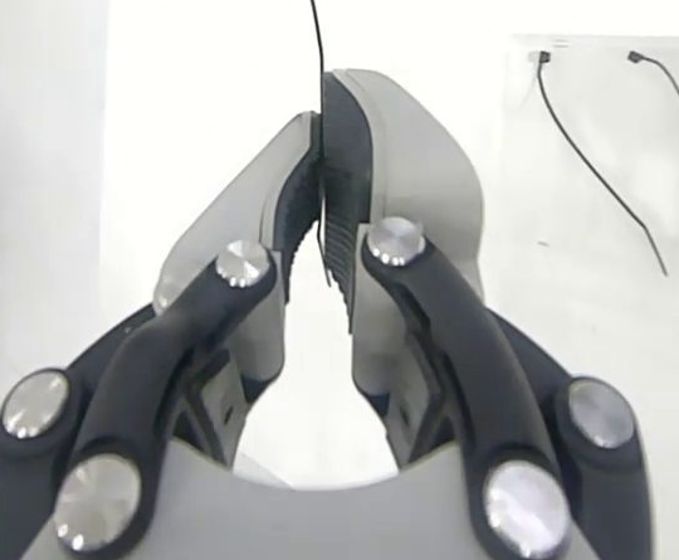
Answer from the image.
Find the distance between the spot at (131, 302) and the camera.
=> 435 mm
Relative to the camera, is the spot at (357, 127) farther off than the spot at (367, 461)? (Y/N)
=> N
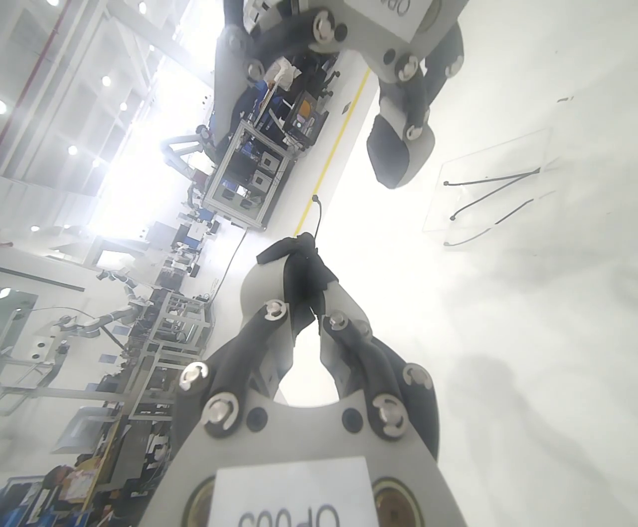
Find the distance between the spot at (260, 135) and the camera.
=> 3109 mm
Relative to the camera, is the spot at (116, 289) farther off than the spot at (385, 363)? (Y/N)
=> Y
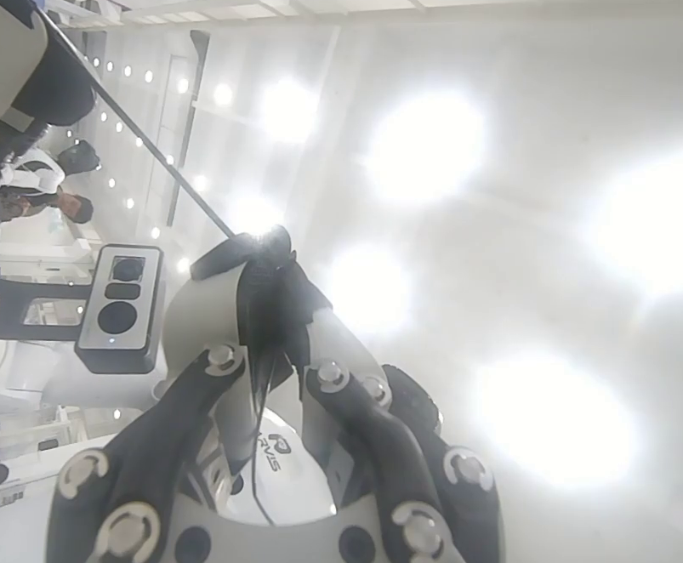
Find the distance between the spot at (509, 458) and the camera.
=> 2499 mm
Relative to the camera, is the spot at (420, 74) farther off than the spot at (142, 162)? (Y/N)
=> N
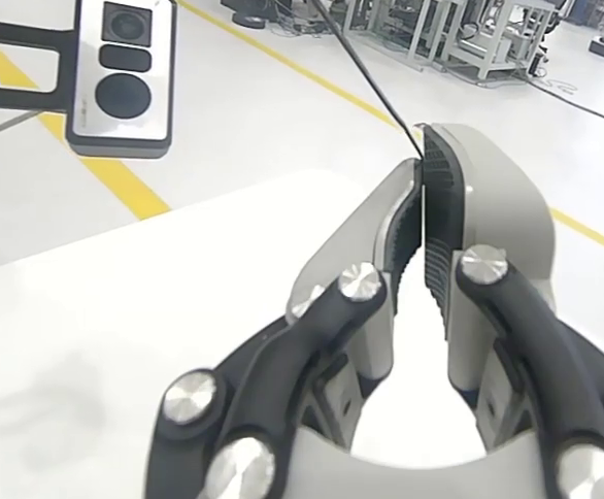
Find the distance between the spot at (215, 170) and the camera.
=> 1873 mm
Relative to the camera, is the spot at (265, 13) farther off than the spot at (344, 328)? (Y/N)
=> Y
